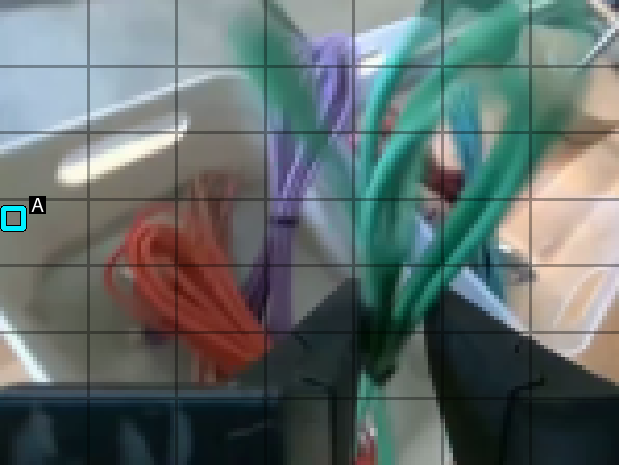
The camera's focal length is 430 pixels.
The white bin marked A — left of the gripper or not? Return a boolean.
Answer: true
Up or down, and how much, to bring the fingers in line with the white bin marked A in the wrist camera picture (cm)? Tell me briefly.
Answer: Approximately 0.5 cm up.
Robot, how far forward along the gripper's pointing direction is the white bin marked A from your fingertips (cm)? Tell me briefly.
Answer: The white bin marked A: 5.9 cm.
